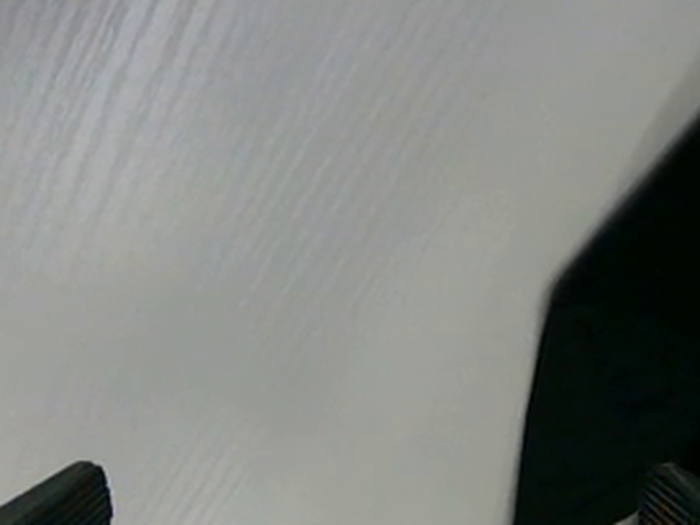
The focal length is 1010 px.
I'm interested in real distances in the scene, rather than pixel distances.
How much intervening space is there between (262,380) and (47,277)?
0.067 metres

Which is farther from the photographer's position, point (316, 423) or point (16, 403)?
point (316, 423)

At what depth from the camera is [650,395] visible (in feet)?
1.105

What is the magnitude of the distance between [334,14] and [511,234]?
0.089 meters

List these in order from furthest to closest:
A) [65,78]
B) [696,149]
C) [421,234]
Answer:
[696,149] → [421,234] → [65,78]

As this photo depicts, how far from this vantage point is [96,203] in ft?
0.659

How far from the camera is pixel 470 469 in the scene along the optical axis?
1.061 feet

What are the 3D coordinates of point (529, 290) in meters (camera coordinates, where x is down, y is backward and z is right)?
(0.008, -0.285, 0.051)

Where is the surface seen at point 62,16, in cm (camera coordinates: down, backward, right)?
(-4.1, -17.8, -4.9)

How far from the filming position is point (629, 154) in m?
0.275

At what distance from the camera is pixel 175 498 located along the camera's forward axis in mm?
259

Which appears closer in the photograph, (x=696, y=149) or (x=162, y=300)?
(x=162, y=300)

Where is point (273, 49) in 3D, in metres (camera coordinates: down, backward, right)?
(-0.041, -0.202, -0.015)

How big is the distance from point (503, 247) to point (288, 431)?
76 mm

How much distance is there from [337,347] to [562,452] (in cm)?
11.6

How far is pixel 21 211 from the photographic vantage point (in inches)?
7.64

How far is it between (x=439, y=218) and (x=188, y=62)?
8.2cm

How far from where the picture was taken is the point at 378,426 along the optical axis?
285mm

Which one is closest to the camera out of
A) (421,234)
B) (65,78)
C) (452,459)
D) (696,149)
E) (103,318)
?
(65,78)

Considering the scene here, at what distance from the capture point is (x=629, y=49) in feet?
0.826

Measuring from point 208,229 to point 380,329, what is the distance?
0.209 ft

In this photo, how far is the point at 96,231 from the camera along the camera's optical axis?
205 mm

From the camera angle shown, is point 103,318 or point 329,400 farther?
point 329,400
